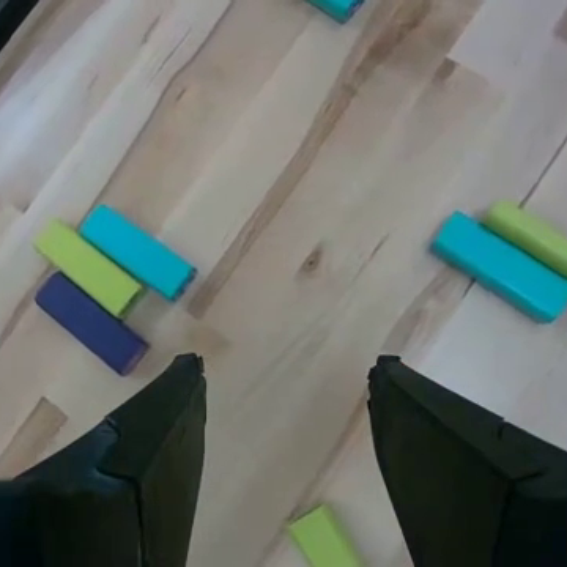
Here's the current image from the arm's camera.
Trimming the picture strip by strip from its top, does the purple block seen at <65, 301> survive longer than the yellow-green bar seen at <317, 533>?

no

A robot computes the horizontal offset from the yellow-green bar to the cyan block seen at <509, 273> in image pixels, with x increasing rightward. Is that offset positive or negative?

positive

If the image is covered over from the top downward, is the yellow-green bar hidden before the cyan block seen at <509, 273>?

no

If you edit the photo so the cyan block seen at <509, 273> and the purple block seen at <65, 301> trade places, would the cyan block seen at <509, 273> then be on the right or left of the purple block seen at <65, 301>?

left

In a mirror-image copy of this photo, is the purple block seen at <65, 301> to the left or right of the yellow-green bar?

right

